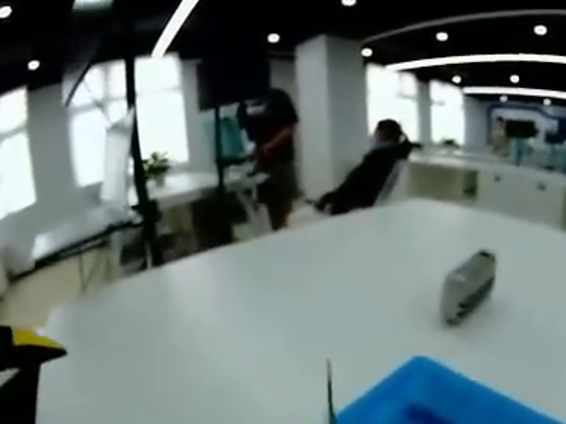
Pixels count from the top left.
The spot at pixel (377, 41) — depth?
153.0 inches
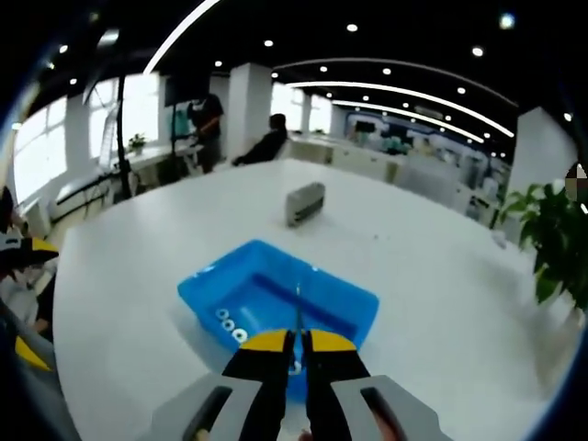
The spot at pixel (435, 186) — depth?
43.9 inches
